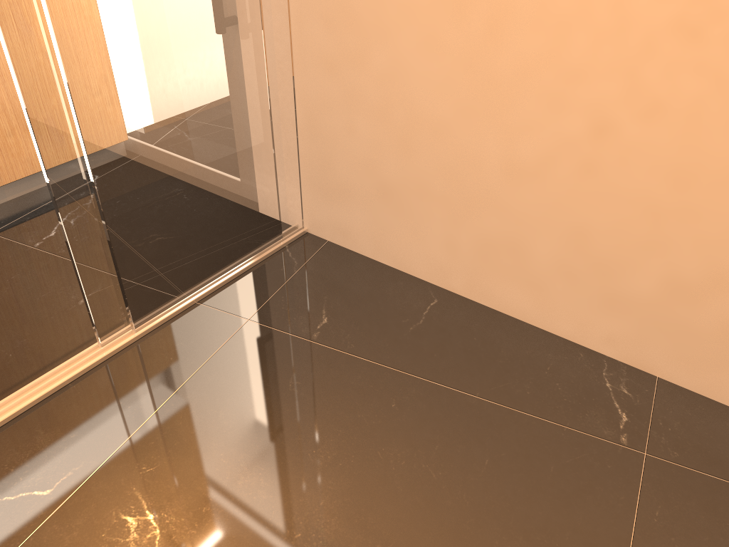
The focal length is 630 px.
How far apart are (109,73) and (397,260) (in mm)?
1219

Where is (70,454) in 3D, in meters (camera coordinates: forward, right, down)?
(1.76, -0.82, 0.50)

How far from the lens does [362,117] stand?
2.25 m

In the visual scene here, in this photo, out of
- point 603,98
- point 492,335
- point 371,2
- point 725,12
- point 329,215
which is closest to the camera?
point 725,12

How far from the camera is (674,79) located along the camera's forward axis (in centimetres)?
158

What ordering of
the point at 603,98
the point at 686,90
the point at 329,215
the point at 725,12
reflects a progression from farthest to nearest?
the point at 329,215 → the point at 603,98 → the point at 686,90 → the point at 725,12

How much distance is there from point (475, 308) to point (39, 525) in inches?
59.1

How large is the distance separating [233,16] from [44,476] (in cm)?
147

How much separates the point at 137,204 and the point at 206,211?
11.5 inches

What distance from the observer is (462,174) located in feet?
6.89

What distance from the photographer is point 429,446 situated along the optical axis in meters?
1.78

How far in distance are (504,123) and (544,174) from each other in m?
0.20

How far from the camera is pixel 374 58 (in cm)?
210

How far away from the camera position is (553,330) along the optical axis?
7.12 feet

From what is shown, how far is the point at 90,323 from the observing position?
2.23 m

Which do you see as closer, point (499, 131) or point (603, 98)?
point (603, 98)

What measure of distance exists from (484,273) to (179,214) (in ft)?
3.53

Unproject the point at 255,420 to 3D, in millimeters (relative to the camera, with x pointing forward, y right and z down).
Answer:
(1860, -322, 433)

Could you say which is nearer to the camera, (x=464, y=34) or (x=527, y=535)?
(x=527, y=535)

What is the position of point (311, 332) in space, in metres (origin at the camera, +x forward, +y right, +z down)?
(2.18, -0.18, 0.21)

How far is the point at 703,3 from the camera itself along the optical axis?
147 centimetres

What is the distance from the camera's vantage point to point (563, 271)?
6.69 ft
